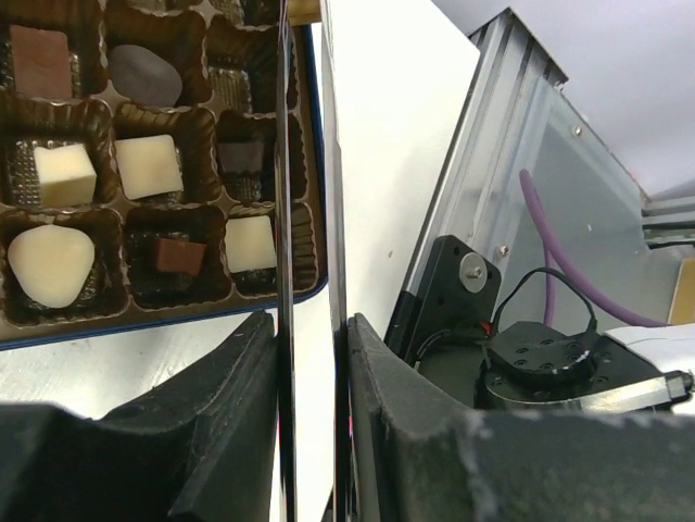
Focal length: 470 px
- fingertips to the compartmented box @ <212, 37>: 15.1 centimetres
